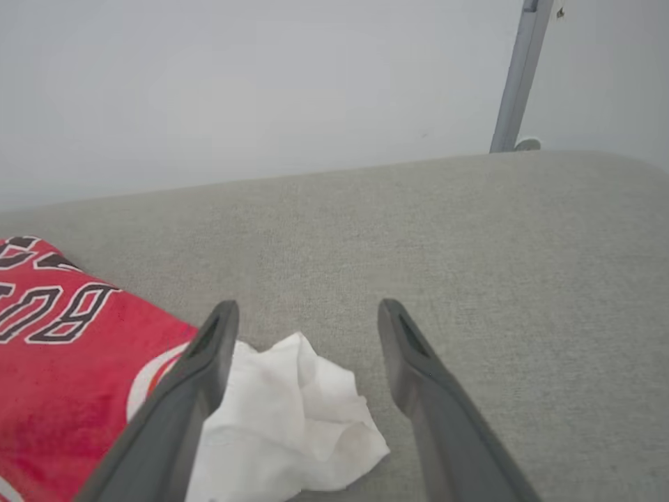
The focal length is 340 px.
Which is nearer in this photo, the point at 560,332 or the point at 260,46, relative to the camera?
the point at 560,332

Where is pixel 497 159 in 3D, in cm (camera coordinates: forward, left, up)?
(39.2, -17.5, 9.9)

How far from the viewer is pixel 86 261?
305 millimetres

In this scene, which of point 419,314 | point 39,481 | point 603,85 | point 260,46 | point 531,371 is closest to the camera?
point 39,481

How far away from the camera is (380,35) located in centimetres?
44.2

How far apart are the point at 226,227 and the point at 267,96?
24.5cm

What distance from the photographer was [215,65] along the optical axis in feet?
1.446

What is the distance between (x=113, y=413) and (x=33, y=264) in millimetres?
158

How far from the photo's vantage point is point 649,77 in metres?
0.579

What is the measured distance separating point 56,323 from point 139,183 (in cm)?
40.0

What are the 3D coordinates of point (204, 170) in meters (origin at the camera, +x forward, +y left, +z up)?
(0.539, 0.209, 0.129)

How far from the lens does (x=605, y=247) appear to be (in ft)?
0.916

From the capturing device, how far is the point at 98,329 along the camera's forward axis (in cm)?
20.8

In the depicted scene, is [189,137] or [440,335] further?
[189,137]

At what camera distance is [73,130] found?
474mm

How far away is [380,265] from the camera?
0.275m

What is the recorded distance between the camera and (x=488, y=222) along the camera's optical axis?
30.8 cm

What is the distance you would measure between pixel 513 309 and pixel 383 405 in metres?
0.111

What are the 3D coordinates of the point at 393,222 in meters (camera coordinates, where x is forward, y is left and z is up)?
(0.314, -0.051, 0.025)

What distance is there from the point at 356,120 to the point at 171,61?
0.867ft

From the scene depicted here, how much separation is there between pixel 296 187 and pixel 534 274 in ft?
0.760

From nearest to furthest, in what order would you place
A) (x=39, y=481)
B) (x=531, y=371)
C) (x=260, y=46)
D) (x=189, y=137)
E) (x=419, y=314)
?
(x=39, y=481), (x=531, y=371), (x=419, y=314), (x=260, y=46), (x=189, y=137)

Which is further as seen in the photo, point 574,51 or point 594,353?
point 574,51
